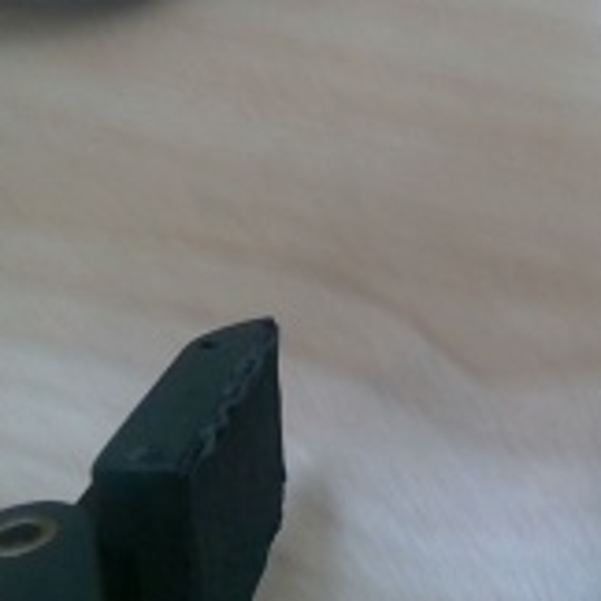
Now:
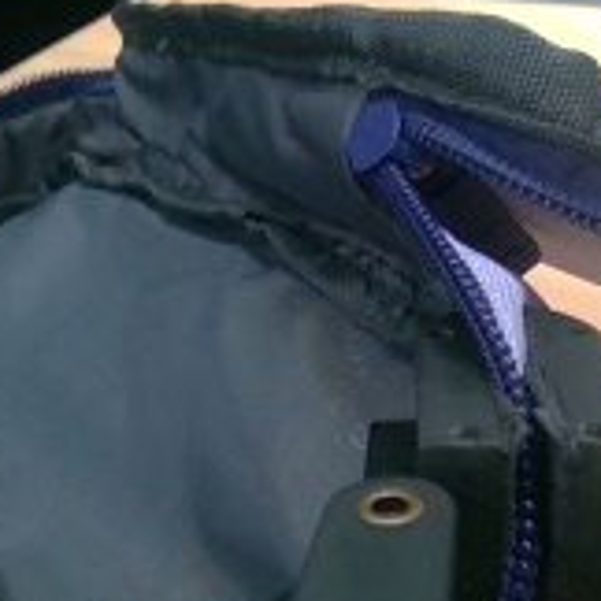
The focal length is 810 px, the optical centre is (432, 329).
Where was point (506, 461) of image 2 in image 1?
on the gripper
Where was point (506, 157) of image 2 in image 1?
out of view
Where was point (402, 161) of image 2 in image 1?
out of view
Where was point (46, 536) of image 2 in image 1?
out of view
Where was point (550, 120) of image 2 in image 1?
out of view
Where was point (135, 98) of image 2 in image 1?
out of view
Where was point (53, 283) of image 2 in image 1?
out of view
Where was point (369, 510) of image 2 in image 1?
on the gripper
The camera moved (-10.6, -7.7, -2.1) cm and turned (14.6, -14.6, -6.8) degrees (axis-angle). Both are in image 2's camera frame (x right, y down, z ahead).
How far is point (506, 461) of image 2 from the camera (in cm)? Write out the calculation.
In image 1: it moves with the camera, so can't triangulate
Depth by eye ≈ 8.0 cm
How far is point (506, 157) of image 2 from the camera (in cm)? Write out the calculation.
In image 1: out of view, so can't triangulate
Depth by eye ≈ 11.3 cm
